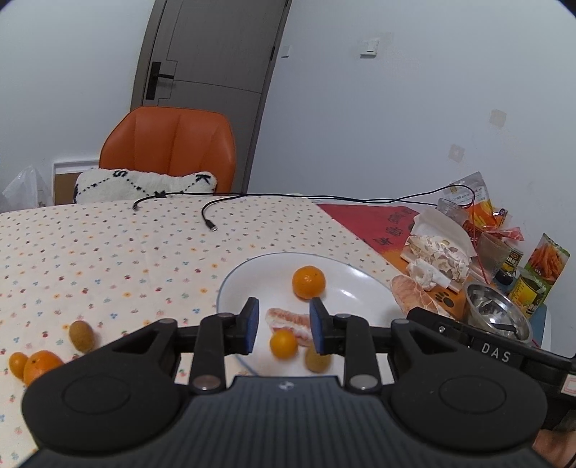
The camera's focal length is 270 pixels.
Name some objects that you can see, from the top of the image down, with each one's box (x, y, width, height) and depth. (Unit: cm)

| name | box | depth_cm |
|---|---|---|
| orange leather chair | [99, 107, 136, 85] | 80.7 |
| white patterned cushion | [74, 168, 143, 35] | 64.1 |
| snack bag | [444, 171, 55, 57] | 62.2 |
| white plate | [217, 253, 187, 130] | 29.8 |
| crumpled white tissue | [407, 258, 44, 33] | 38.4 |
| orange fruit | [292, 266, 34, 34] | 29.3 |
| metal bowl | [464, 281, 69, 63] | 34.1 |
| packaged sausage | [265, 308, 47, 39] | 24.8 |
| brown kiwi fruit | [69, 320, 26, 34] | 16.6 |
| orange fruit | [269, 329, 29, 31] | 20.4 |
| brown kiwi fruit | [305, 345, 27, 28] | 21.1 |

